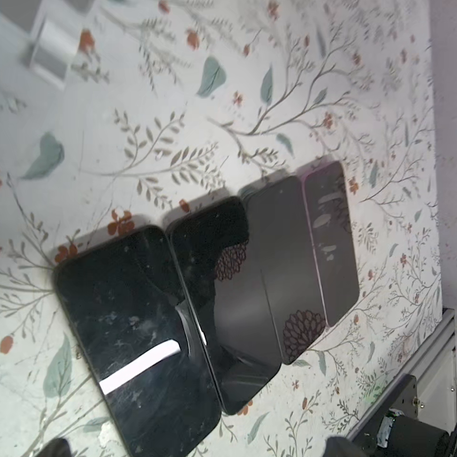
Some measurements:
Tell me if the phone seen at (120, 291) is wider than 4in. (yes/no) no
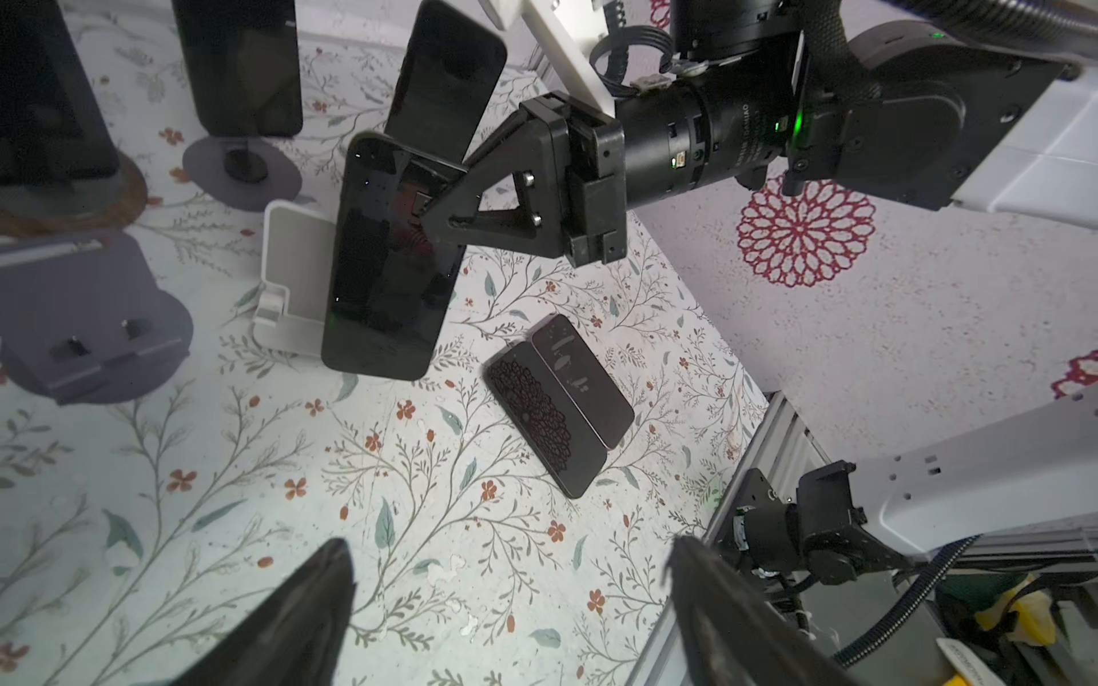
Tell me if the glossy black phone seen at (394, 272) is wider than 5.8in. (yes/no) no
